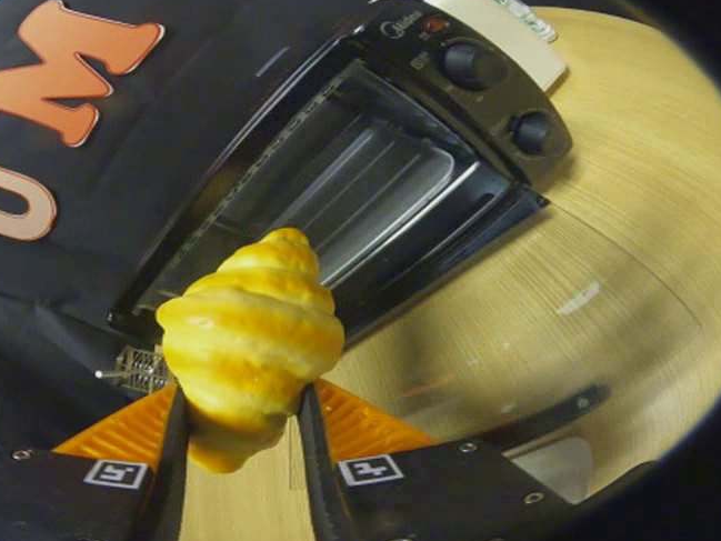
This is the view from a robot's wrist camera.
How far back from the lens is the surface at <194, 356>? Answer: 0.103 meters
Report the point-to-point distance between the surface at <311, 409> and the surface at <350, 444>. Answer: 0.028 meters
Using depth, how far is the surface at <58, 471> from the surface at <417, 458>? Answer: 0.104 meters
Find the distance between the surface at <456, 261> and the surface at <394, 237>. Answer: 0.062 meters
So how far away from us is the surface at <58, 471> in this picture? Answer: 0.036 meters
